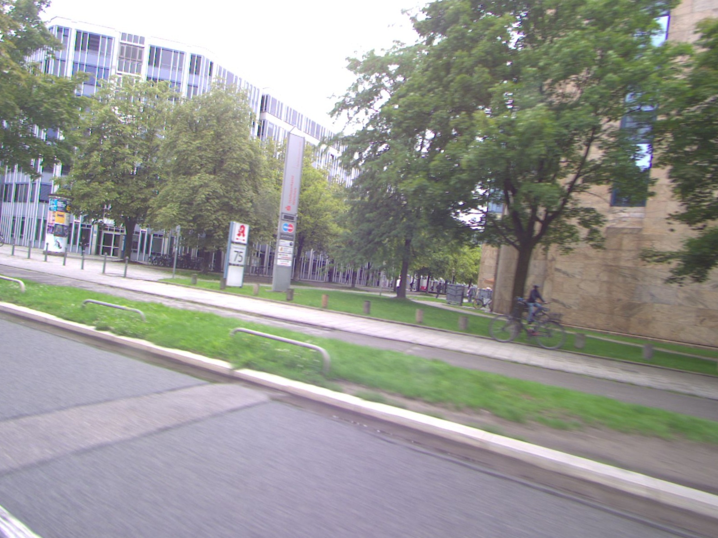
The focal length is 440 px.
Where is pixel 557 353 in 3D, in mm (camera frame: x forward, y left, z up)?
(11138, -4859, -2019)

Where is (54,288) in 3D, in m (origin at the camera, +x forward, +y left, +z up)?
(11.45, 8.21, -0.50)

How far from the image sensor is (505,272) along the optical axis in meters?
26.3

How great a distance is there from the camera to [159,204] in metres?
28.1

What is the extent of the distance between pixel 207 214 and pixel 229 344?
2123cm

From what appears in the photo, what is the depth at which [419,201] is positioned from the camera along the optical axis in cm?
1350

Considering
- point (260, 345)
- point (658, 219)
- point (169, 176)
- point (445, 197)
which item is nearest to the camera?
point (260, 345)

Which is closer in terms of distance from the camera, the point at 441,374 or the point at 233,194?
the point at 441,374

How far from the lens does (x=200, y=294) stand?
49.1 ft

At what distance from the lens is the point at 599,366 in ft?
32.2

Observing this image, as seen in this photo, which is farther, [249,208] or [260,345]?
[249,208]

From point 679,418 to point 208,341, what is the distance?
674cm

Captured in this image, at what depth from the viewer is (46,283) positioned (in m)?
13.0

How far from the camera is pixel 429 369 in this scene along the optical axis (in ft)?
23.3

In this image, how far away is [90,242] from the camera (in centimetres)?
4497

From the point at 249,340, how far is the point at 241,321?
2634mm

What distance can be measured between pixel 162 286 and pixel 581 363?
45.2ft

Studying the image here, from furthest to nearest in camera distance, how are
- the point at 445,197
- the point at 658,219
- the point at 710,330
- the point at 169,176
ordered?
the point at 169,176 > the point at 658,219 > the point at 710,330 > the point at 445,197

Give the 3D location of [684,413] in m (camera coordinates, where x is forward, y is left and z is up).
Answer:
(6.60, -4.66, -2.00)

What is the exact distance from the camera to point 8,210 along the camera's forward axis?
4733 cm

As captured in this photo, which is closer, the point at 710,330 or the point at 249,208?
the point at 710,330

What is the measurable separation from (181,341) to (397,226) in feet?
52.2

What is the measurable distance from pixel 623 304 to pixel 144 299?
69.4ft
